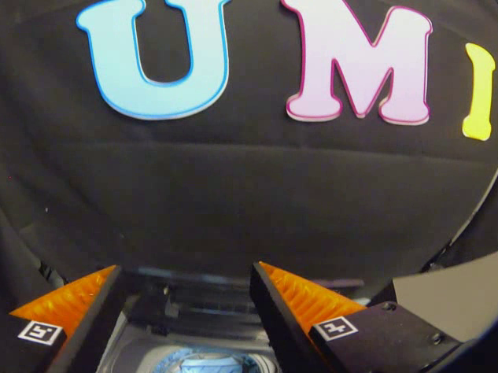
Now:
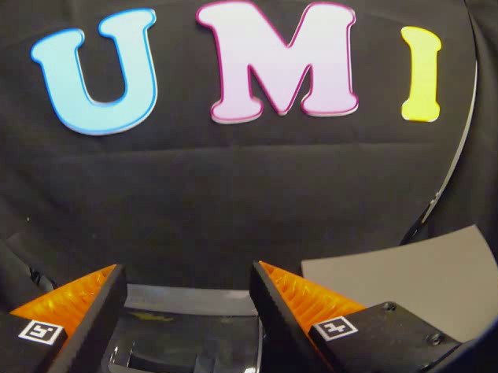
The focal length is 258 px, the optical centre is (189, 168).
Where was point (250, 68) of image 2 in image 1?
[334, 62]
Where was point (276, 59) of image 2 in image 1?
[360, 57]
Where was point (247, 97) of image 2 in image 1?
[327, 93]
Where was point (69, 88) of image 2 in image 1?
[120, 62]
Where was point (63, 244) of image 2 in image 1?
[83, 240]
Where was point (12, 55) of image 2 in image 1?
[54, 22]
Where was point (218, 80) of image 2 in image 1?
[299, 71]
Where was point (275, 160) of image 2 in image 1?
[343, 166]
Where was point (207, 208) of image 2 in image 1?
[259, 214]
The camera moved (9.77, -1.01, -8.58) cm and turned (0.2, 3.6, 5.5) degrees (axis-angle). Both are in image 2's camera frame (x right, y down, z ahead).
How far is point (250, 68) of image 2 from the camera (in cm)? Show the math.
In image 1: (334, 62)
Lens distortion: too large to triangulate
Estimated depth ≈ 51.2 cm
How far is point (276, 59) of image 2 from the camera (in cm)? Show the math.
In image 1: (360, 57)
Lens distortion: too large to triangulate
Estimated depth ≈ 49.2 cm
